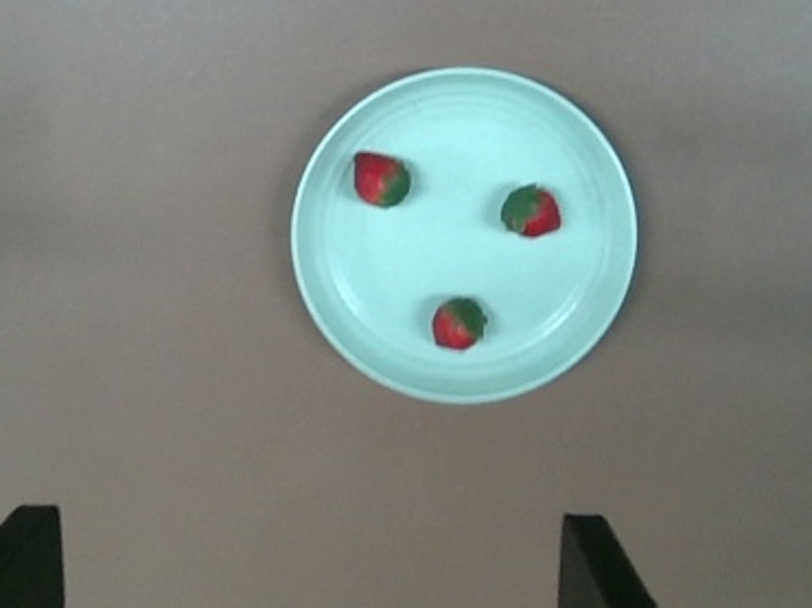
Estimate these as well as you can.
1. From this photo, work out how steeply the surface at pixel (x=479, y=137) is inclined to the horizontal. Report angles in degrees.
roughly 4 deg
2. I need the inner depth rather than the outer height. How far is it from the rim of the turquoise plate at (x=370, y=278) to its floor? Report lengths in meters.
roughly 0.022 m
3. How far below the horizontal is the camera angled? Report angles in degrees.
roughly 72 deg
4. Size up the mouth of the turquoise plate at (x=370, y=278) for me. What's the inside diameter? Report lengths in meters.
roughly 0.191 m
